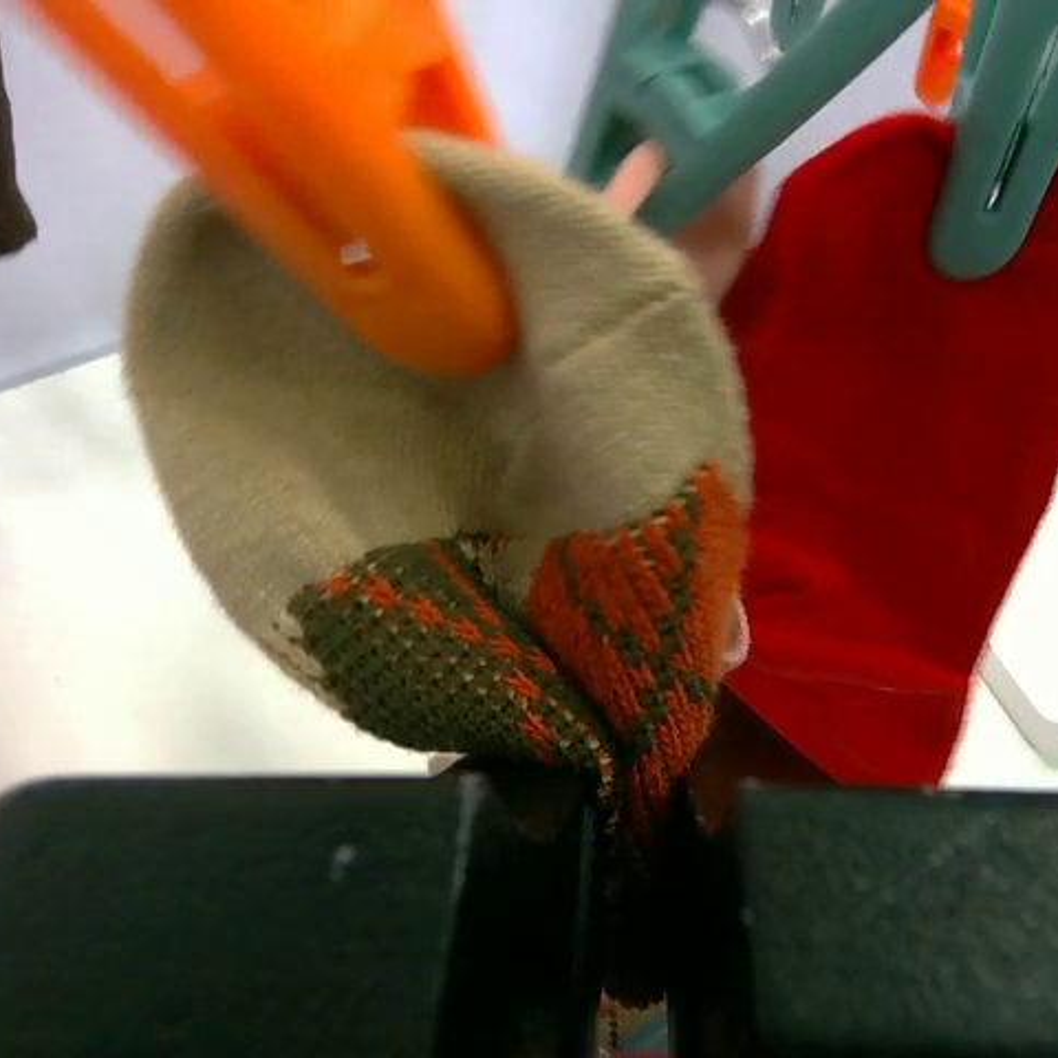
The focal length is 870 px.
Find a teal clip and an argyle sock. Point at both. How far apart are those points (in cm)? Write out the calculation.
Teal clip: at (1034, 56), depth ≈ 11.0 cm
Argyle sock: at (490, 563), depth ≈ 8.6 cm
Gap in the image plane ≈ 9.1 cm
Depth gap = 11.0 − 8.6 = 2.4 cm
Distance = √(gap in the image plane² + depth gap²) = √(9.1² + 2.4²) = 9.4 cm
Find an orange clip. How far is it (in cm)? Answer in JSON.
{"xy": [289, 100], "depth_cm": 6.1}
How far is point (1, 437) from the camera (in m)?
0.467
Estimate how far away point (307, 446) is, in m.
0.079
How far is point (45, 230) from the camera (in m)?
0.486
